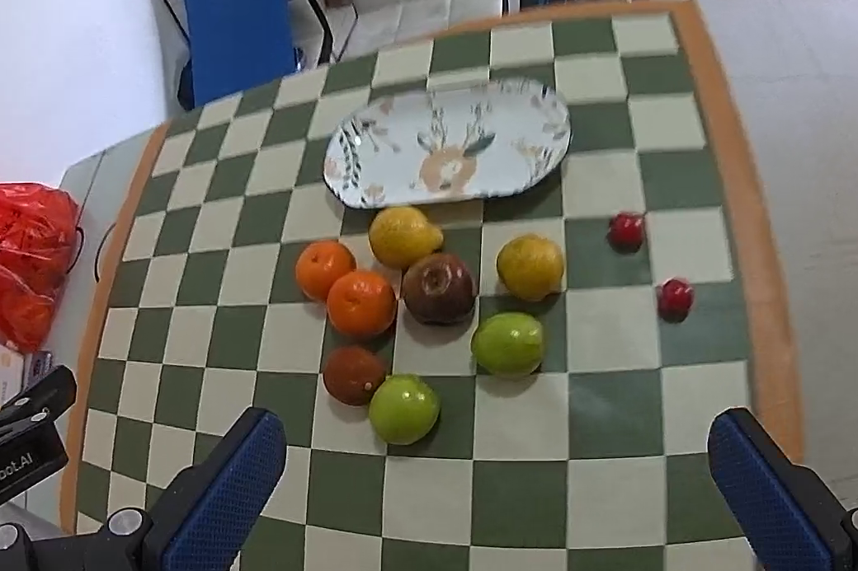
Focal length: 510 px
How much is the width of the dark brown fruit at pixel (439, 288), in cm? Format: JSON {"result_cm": 7.0}
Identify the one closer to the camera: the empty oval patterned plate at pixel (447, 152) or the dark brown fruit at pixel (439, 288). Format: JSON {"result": "dark brown fruit"}
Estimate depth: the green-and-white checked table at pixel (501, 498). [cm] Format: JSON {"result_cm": 41.7}
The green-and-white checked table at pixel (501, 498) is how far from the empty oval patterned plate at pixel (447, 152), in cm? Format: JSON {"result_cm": 37.4}
